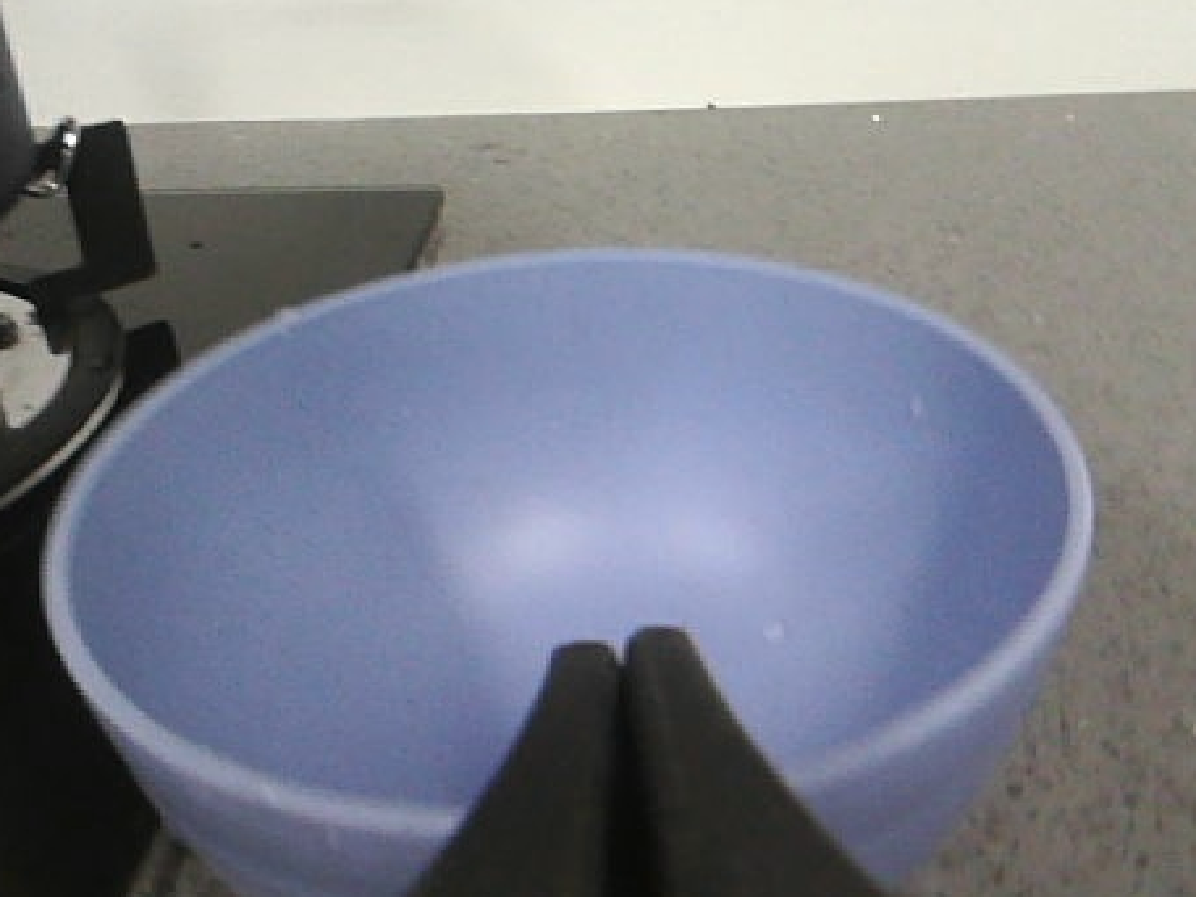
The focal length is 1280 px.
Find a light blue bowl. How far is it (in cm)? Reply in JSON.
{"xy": [321, 559], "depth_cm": 23.9}
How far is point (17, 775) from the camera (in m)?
0.24
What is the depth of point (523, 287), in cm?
25.9
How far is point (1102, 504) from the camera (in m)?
0.30
